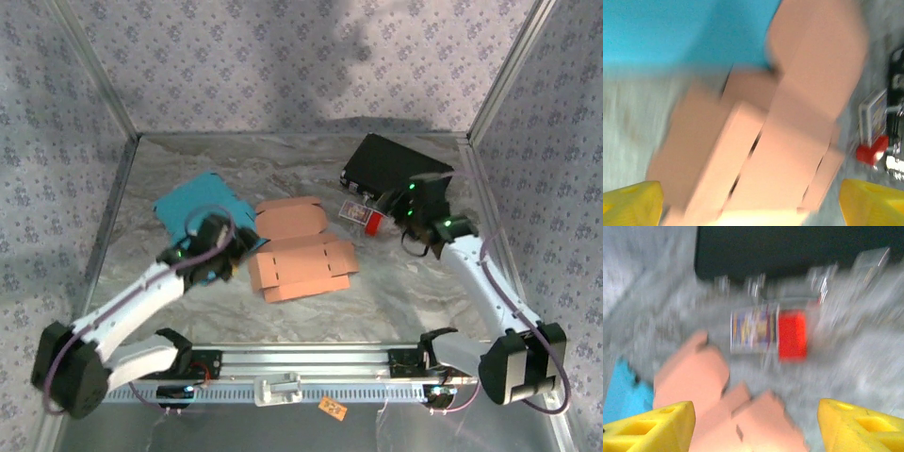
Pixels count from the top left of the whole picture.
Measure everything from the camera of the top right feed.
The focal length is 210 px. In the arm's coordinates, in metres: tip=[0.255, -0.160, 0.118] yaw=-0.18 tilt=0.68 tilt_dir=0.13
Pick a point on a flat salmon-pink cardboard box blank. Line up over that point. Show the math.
Flat salmon-pink cardboard box blank: at (785, 144)
Where the gripper would land: (677, 133)
Offset right in the picture ≈ 0.109 m
Offset up in the picture ≈ -0.033 m
Picture right, in the arm's axes = (cos(yaw), sin(yaw)) = (cos(-0.18), sin(-0.18)) = (0.984, -0.179)
Picture up, in the arm's axes = (-sin(yaw), cos(yaw)) = (0.179, 0.984)
Move = offset right × picture right + offset up × picture up = 0.109 × (0.984, -0.179) + (-0.033) × (0.179, 0.984) = (0.101, -0.052) m
Target = tip + move = (0.255, -0.160) + (0.101, -0.052) = (0.356, -0.212) m
Distance to move = √(0.101² + (-0.052)²) = 0.114 m
Lined up before the move (within 0.02 m)? 0.114 ≥ 0.02, so no
